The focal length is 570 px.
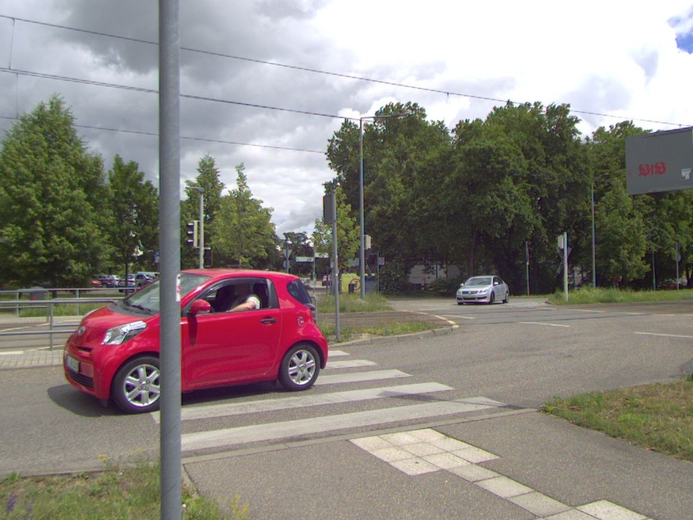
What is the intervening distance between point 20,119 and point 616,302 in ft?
89.1

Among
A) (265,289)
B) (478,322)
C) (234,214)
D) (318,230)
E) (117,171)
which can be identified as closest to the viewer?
(265,289)

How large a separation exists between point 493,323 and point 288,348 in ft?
29.6

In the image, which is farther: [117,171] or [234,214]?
[117,171]

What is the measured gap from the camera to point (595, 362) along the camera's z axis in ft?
30.7

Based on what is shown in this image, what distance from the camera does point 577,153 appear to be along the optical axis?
49.8m

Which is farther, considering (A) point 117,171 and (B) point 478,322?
(A) point 117,171

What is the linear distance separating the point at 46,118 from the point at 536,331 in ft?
75.4

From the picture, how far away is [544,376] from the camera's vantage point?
8.00 meters

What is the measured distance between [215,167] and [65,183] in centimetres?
1081

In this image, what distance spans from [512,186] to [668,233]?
20.7 metres

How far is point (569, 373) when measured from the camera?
26.9 ft

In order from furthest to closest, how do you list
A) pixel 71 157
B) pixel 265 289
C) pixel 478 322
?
pixel 71 157 > pixel 478 322 > pixel 265 289

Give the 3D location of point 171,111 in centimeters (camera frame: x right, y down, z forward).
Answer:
(-67, -54, 212)

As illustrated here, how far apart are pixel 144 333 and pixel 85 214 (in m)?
21.5

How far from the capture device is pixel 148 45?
2012 millimetres

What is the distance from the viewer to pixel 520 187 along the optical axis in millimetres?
45515

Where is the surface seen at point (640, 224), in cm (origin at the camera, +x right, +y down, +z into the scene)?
(2560, -294, 5058)

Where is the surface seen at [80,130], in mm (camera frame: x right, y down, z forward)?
(-12818, -5961, 26772)

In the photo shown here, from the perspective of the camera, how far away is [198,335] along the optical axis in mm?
6124

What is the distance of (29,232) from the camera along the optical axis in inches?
935

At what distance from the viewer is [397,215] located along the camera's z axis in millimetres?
48187

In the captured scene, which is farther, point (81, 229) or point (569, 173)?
point (569, 173)
